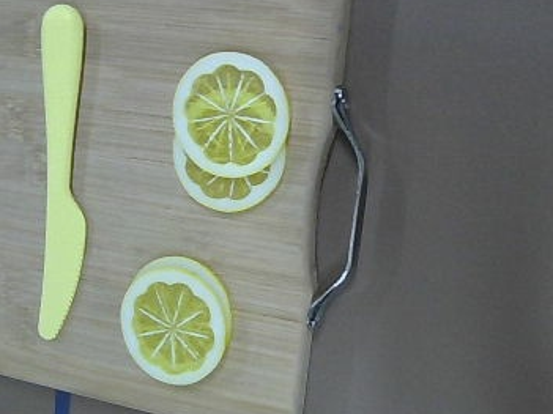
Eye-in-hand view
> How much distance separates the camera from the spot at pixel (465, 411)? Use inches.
13.4 inches
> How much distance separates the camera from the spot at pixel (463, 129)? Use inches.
12.9 inches
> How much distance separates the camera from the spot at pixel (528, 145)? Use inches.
12.6 inches
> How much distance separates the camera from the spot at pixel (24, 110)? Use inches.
15.4 inches
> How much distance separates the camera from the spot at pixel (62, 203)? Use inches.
15.1 inches
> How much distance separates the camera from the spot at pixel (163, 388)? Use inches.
14.8 inches
